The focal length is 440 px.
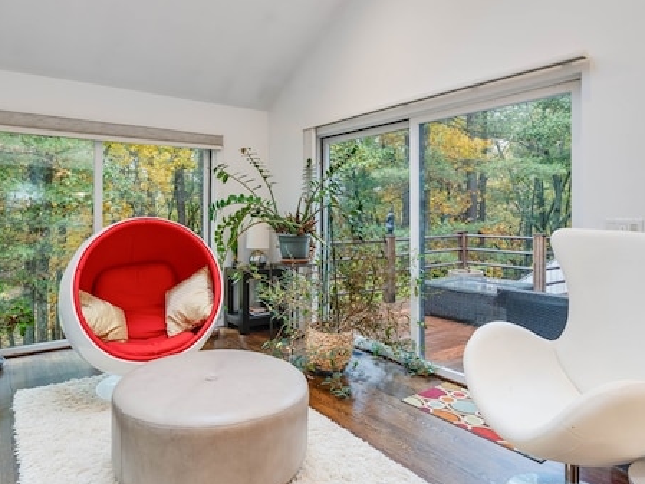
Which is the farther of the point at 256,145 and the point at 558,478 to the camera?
the point at 256,145

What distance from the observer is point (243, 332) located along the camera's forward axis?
418 cm

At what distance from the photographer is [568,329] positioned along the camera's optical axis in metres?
2.06

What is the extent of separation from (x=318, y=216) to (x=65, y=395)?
255 cm

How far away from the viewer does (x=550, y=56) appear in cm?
252

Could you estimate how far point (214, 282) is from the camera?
9.55 feet

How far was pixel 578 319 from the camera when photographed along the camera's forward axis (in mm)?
2028

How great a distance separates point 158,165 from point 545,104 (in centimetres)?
310

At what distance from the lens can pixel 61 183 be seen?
3.47 meters

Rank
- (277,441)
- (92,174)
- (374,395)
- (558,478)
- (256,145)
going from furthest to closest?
(256,145)
(92,174)
(374,395)
(558,478)
(277,441)

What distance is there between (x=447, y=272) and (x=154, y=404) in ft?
7.41

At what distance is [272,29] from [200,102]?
100cm

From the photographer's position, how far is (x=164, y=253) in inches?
125

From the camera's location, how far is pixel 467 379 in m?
1.83

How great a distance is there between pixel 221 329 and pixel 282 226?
1.34 m

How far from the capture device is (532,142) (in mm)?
2781

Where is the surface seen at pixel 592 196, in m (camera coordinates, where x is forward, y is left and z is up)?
(2.43, -1.36, 0.23)

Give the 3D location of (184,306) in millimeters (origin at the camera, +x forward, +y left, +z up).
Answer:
(2872, 931, -435)

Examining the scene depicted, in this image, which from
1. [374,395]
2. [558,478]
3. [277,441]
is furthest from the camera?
[374,395]

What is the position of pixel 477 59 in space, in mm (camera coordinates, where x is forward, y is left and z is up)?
(2852, -938, 1122)

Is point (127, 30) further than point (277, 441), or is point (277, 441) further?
point (127, 30)

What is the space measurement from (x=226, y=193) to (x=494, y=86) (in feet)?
8.54

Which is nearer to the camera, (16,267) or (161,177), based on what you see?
(16,267)
